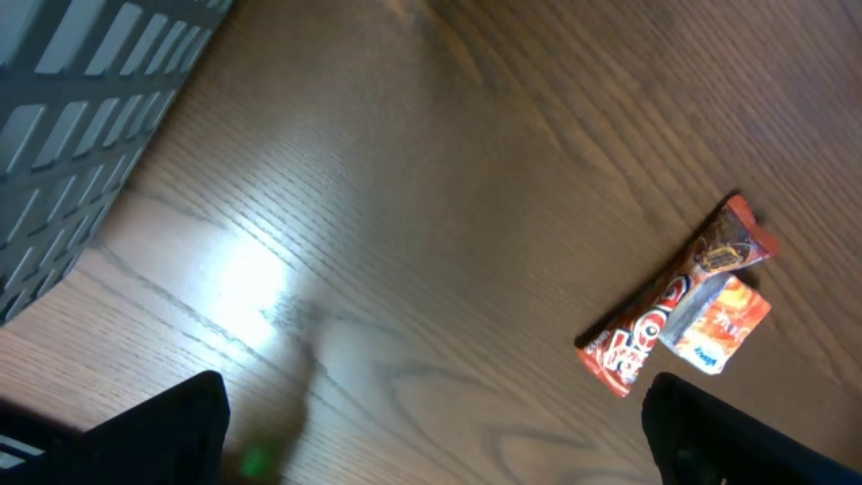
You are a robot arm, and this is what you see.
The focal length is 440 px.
How big is the sideways gap from the hand to the grey slatted bin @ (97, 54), and which way?
Answer: left: 115 mm
How far to go forward till I'm level with the grey slatted bin?
Answer: 91 mm
In the wrist-mounted camera's picture, how far above or below the tool's aim does the grey slatted bin appear?
Answer: up: 65 mm
